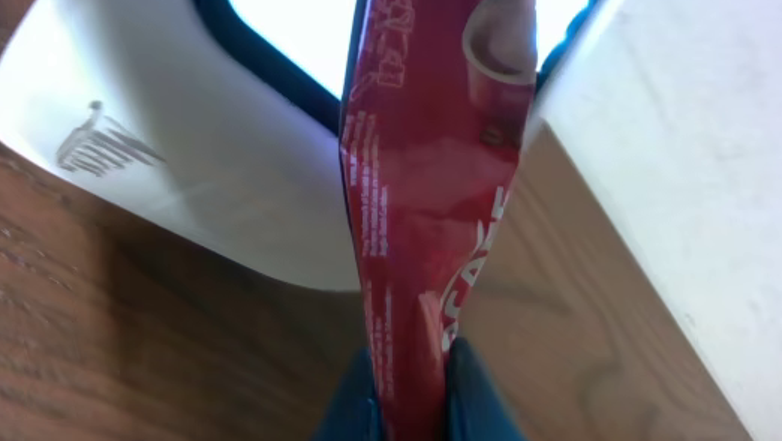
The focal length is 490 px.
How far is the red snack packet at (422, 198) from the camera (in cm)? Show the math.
Actual size: about 2.3 cm
Edge pixels: (346, 183), (501, 215)
Size in the image = sqrt((501 - 346)^2 + (215 - 183)^2) = 158 px
Depth = focal length * actual size / size in the image = 490 * 2.3 / 158 = 7.1 cm
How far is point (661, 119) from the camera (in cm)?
20.3
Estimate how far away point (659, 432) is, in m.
0.36
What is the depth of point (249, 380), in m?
0.15
